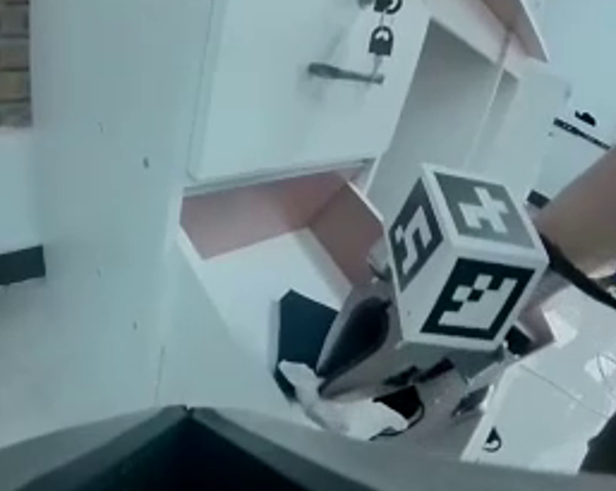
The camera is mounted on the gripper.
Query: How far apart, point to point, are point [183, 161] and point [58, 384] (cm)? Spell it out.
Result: fifty-four centimetres
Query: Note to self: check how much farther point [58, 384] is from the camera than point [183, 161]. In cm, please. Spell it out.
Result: twenty-seven centimetres
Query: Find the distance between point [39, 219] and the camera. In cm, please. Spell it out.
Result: fifty-seven centimetres
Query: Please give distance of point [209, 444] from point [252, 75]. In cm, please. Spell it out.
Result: twenty-two centimetres
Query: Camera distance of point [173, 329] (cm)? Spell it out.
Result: thirty-one centimetres
